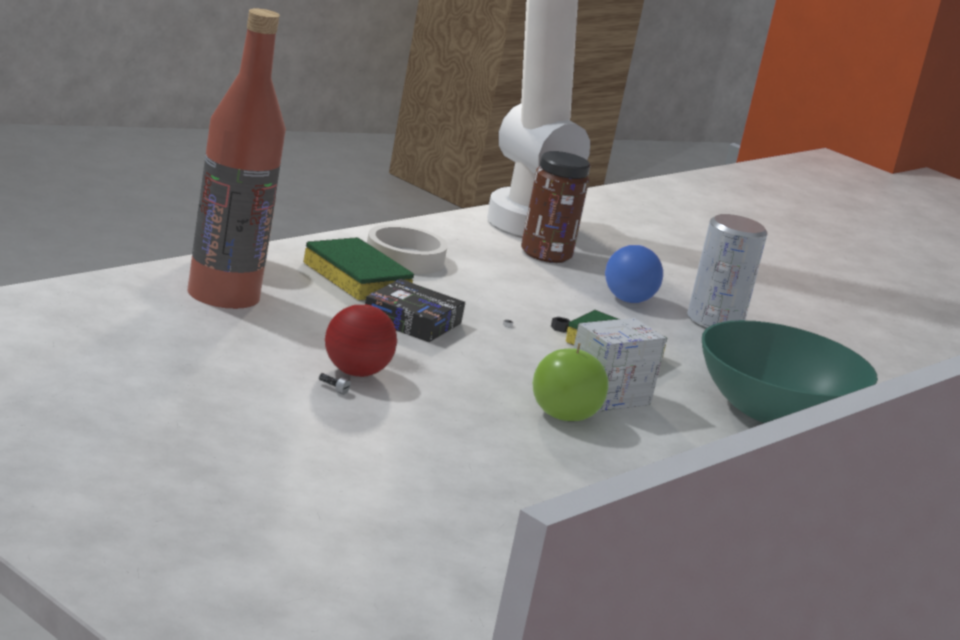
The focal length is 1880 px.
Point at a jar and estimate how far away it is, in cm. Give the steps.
Location: (556, 207)
Edge pixels: (544, 261), (567, 153)
Apparent size = √((567 - 544)² + (261 - 153)²) = 110 px
Physical size ≈ 13.1 cm
Distance = focal length · physical size / apparent size = 1880 · 13.1 / 110 = 223.9 cm
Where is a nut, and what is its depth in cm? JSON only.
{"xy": [560, 324], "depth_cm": 203.3}
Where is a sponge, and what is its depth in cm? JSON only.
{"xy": [354, 265], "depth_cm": 203.4}
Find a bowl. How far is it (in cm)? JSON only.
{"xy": [781, 367], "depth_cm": 199.7}
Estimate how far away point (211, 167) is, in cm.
188.2
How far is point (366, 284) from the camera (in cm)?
200.8
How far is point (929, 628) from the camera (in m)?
1.495
